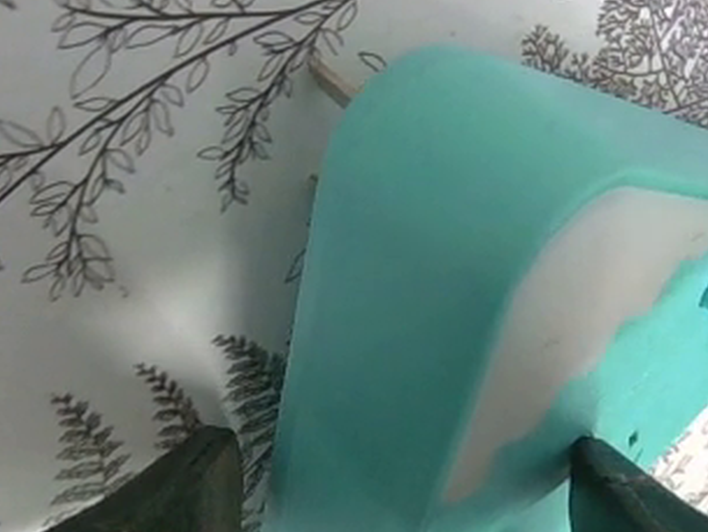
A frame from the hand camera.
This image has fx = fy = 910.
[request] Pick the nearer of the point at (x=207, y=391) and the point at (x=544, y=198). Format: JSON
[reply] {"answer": "point at (x=544, y=198)"}
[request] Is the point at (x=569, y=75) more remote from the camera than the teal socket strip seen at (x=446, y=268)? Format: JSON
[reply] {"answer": true}
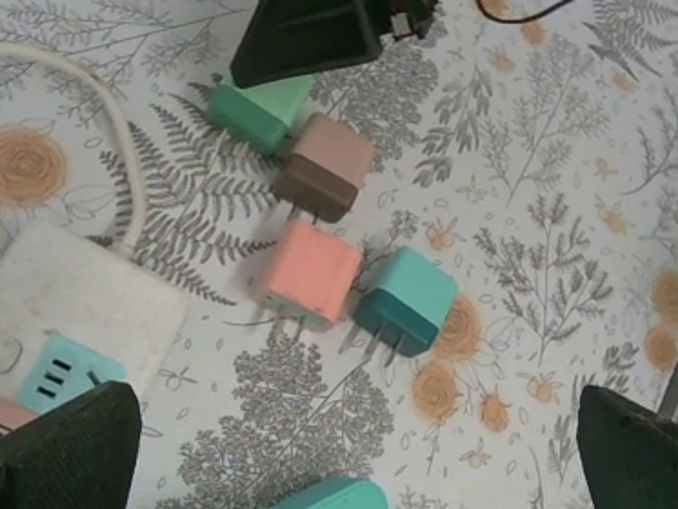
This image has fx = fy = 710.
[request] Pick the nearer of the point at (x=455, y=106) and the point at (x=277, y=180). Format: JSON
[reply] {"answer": "point at (x=277, y=180)"}
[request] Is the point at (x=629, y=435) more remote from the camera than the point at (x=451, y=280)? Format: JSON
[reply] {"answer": false}
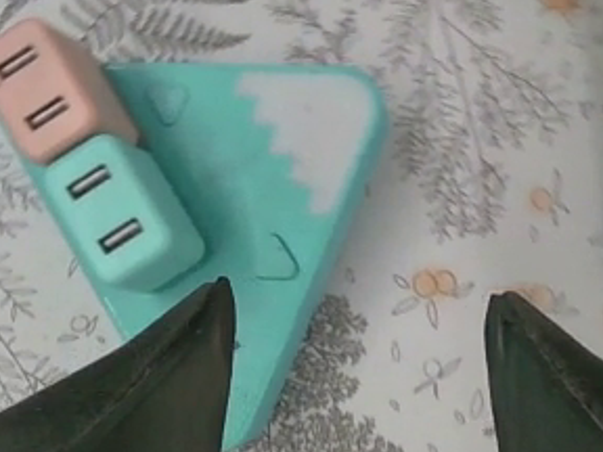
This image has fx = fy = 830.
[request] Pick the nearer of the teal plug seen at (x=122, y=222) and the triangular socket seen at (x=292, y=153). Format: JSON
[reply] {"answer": "teal plug"}
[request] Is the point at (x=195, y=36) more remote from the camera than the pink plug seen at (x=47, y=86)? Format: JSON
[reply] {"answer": true}
